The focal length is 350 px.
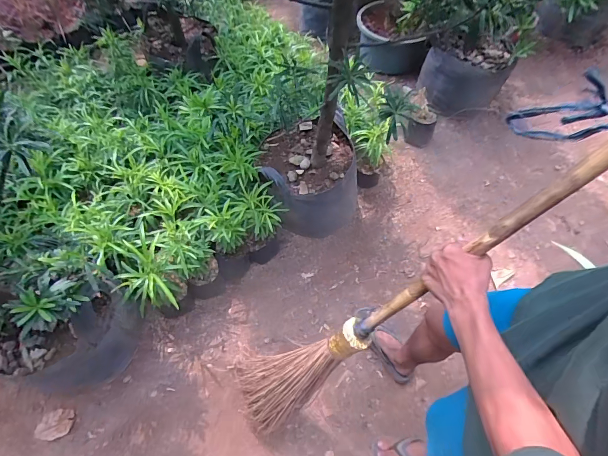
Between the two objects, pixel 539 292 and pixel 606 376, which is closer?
pixel 606 376

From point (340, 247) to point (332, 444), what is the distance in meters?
0.645

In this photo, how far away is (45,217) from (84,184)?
15.9cm

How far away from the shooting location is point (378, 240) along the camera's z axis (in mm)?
1377

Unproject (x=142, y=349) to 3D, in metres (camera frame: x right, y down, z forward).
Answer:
(-0.531, 0.398, 1.145)

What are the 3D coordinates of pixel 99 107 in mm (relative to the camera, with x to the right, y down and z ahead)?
(-804, -475, 1374)

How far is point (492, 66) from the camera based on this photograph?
1522mm

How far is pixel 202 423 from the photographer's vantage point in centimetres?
104.1

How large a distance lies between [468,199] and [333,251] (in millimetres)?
655

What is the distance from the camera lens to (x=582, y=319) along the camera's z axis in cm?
35.4

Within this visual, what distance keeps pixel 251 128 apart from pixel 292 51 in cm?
50.0

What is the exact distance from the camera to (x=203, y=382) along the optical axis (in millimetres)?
1093

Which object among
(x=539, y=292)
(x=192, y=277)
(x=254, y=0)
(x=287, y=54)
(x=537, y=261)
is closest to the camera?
(x=539, y=292)

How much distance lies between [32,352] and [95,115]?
926 millimetres

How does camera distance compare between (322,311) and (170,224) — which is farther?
(322,311)

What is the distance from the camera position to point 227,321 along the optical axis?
3.914 ft

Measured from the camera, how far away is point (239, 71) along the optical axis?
4.768ft

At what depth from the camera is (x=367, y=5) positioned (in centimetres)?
187.1

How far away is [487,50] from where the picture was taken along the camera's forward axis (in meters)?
1.512

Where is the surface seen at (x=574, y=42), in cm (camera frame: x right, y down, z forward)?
(148.7, -101.7, 191.6)

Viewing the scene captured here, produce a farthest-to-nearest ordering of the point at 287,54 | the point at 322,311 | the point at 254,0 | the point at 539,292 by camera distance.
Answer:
the point at 254,0 → the point at 287,54 → the point at 322,311 → the point at 539,292

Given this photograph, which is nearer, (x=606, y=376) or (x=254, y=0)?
(x=606, y=376)

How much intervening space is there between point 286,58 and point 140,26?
75.5 cm
